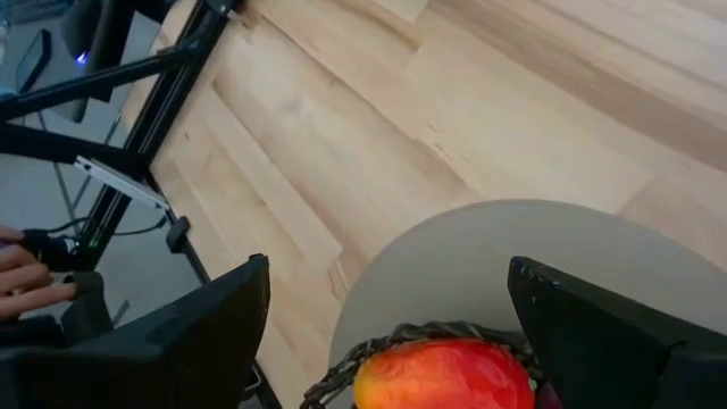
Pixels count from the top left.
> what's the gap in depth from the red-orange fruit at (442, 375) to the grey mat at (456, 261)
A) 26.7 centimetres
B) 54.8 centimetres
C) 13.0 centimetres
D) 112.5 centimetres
C
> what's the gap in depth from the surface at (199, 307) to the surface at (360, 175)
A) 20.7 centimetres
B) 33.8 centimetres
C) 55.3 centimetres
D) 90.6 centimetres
B
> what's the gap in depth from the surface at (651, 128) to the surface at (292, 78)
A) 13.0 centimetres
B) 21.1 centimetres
B
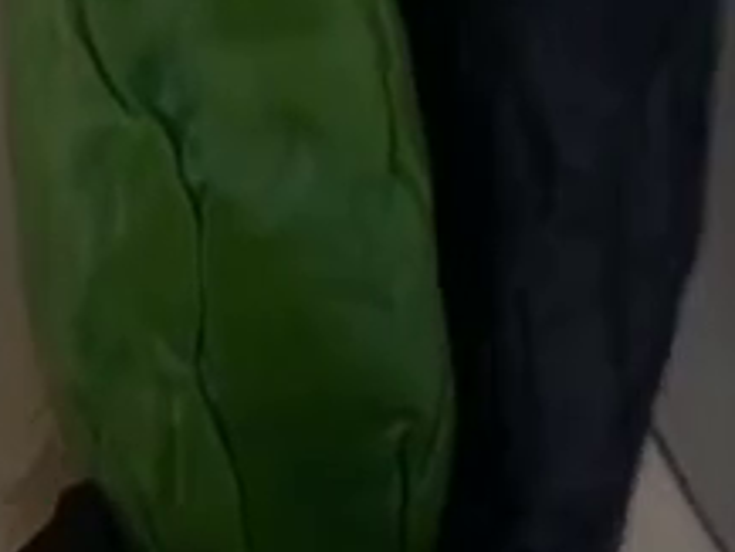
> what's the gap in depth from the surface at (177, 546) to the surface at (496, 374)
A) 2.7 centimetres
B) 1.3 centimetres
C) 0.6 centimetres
A
